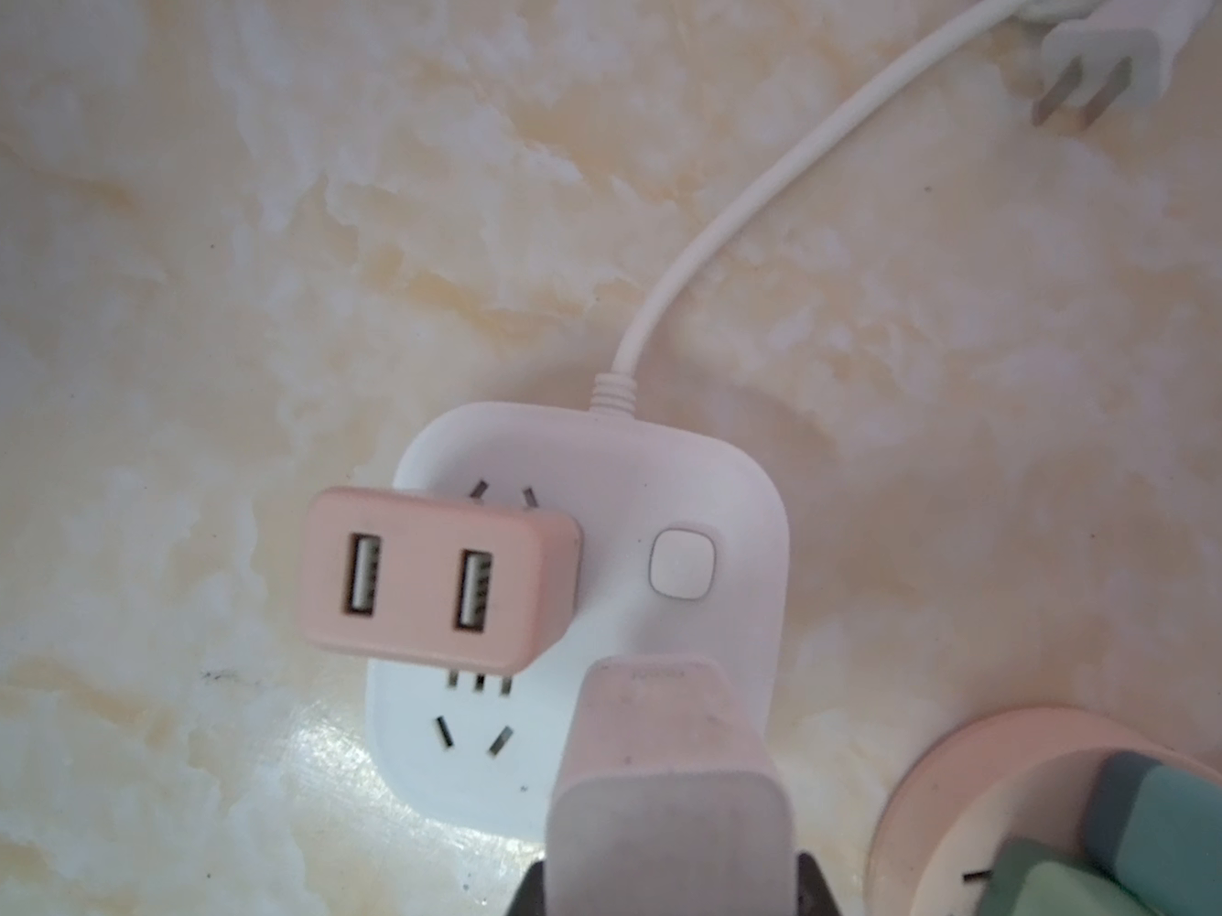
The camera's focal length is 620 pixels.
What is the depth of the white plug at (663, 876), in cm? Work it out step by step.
Real span: about 3.1 cm
Edge pixels: (545, 877), (795, 875)
Span in the image = sqrt((795 - 545)^2 + (877 - 875)^2) = 250 px
Distance = focal length * real span / span in the image = 620 * 3.1 / 250 = 7.7 cm
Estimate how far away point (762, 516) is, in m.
0.147
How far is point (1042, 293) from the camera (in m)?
0.172
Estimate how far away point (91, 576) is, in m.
0.176
